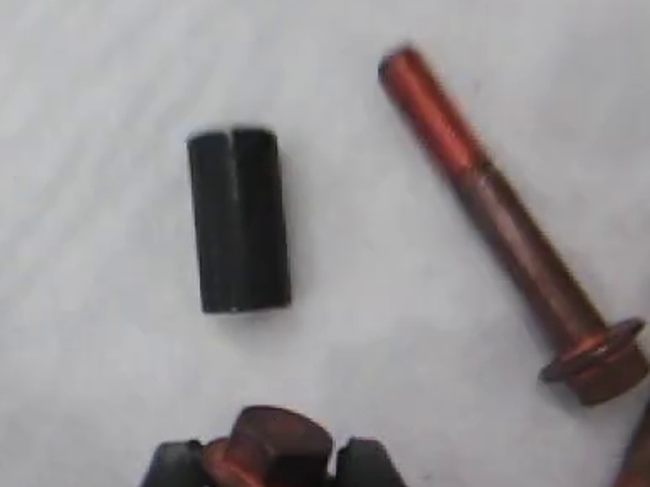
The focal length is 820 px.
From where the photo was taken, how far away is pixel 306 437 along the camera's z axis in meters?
0.106

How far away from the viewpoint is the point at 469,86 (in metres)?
0.178

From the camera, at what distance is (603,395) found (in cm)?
16.1

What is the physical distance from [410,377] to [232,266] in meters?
0.046

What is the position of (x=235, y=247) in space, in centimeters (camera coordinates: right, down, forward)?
(-1.8, 0.1, 16.6)

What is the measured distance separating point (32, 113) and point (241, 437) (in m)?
0.110

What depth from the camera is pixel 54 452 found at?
181 mm

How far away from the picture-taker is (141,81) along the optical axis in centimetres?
18.2

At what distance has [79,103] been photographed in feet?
0.598

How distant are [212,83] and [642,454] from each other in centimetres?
11.6

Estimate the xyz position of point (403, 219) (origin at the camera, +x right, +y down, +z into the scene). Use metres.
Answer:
(0.017, -0.005, 0.179)

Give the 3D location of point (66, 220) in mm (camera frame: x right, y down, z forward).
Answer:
(-59, -5, 182)

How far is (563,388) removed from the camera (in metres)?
0.177

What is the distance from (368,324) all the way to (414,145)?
0.132 feet

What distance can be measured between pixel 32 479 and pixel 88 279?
0.047m

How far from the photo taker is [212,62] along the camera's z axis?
7.12 inches

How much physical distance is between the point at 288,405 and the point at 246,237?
4.0 cm

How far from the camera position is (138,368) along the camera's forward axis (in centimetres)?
18.1
